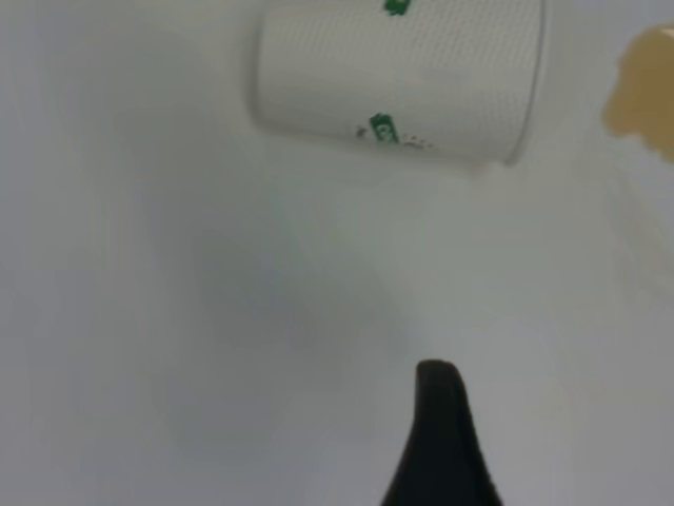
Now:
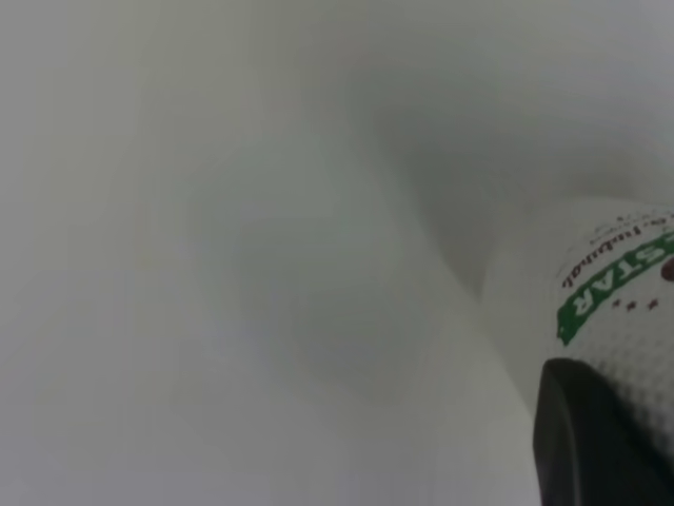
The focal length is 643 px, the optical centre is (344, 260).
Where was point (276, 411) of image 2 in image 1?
[258, 237]
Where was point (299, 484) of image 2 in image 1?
[278, 291]
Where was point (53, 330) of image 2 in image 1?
[80, 189]
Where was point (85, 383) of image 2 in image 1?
[107, 228]
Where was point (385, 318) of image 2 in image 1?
[334, 163]
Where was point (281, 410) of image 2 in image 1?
[262, 236]
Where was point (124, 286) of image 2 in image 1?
[139, 152]
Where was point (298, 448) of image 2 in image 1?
[276, 264]
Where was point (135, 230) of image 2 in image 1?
[147, 111]
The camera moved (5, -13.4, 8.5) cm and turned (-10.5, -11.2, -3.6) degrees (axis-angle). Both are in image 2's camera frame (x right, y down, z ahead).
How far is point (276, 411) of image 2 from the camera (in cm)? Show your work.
Match in image 1: (258, 237)
Lens distortion: small
Corrected for the turn = (258, 237) rotated by (10.5, 11.2, 3.6) degrees = (389, 116)
Disparity in y = 116 − 411 = -295 px
Pixels from centre = 116 − 260 = -144 px
Depth = (focal length × move down − pixels from centre × move ahead) / disparity = (643 × (-13.4) − (-144) × 8.5) / (-295) = (-8616.2 − (-1224)) / (-295) = -7392.2 / (-295) = 25.1 cm
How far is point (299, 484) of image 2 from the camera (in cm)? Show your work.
Match in image 1: (278, 291)
Lens distortion: small
Corrected for the turn = (278, 291) rotated by (10.5, 11.2, 3.6) degrees = (406, 172)
Disparity in y = 172 − 484 = -312 px
Pixels from centre = 172 − 260 = -88 px
Depth = (focal length × move down − pixels from centre × move ahead) / disparity = (643 × (-13.4) − (-88) × 8.5) / (-312) = (-8616.2 − (-748)) / (-312) = -7868.2 / (-312) = 25.2 cm
